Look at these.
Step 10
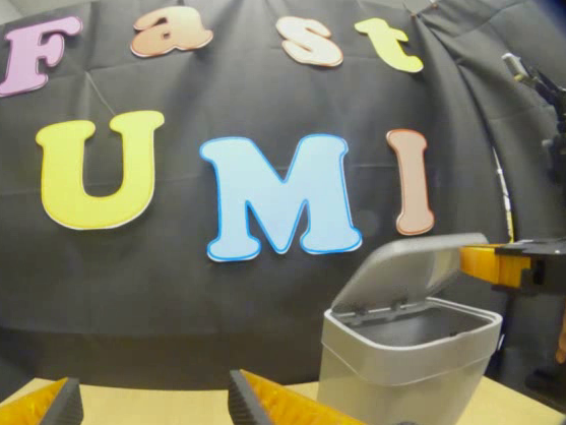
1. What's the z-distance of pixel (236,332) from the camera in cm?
78 cm
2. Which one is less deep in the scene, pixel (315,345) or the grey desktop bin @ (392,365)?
the grey desktop bin @ (392,365)
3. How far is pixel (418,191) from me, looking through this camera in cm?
101 cm
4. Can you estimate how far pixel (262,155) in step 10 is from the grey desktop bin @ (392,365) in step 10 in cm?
68 cm
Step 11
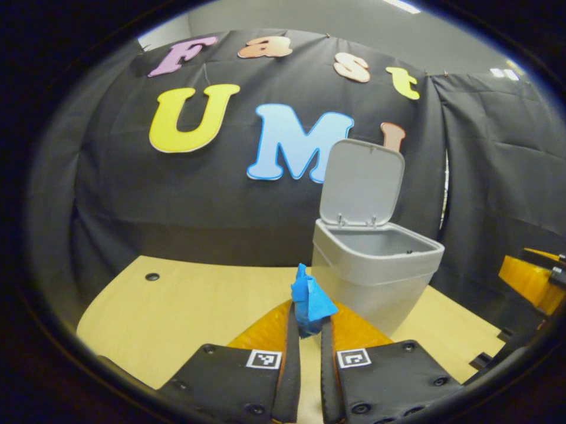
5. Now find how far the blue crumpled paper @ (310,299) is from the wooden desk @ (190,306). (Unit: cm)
50 cm
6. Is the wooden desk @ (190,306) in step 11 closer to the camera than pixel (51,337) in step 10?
yes
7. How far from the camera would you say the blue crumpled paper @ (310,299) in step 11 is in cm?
11 cm
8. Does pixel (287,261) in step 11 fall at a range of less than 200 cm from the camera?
yes
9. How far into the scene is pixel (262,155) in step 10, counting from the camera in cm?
86 cm
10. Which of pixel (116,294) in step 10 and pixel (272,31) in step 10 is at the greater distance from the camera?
pixel (272,31) in step 10
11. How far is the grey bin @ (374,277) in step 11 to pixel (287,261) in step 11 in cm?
59 cm
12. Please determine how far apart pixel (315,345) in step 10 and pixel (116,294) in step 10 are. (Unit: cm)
55 cm
